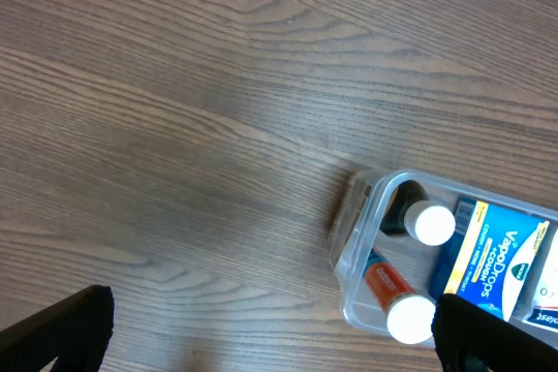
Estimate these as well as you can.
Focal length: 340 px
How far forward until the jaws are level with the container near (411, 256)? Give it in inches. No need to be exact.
I'd say 9 in.

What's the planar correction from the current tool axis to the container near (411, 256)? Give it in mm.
To line the gripper up with the container near (411, 256) in its own frame, it should move 153 mm to the right and 158 mm down.

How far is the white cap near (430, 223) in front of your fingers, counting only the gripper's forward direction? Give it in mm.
Still 131 mm.

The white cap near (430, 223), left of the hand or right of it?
Pretty sure it's right.

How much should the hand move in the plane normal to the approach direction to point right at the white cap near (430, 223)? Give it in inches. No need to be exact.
Shift 4 in to the right and 2 in down.

